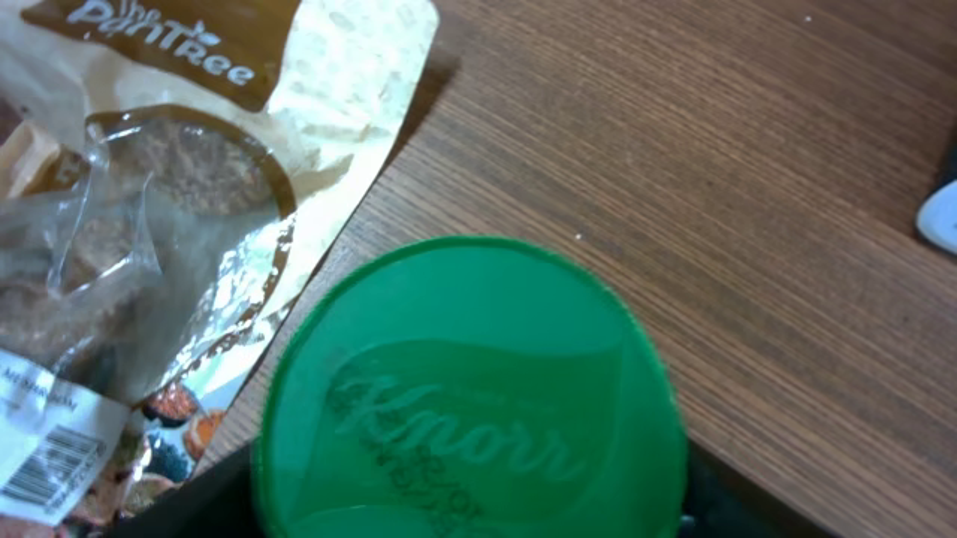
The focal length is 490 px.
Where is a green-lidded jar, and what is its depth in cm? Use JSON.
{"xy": [470, 420], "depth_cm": 7.2}
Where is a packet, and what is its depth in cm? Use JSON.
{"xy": [201, 114], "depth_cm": 15.0}
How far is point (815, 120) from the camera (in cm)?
18.1
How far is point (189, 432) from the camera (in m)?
0.15
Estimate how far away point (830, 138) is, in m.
0.18
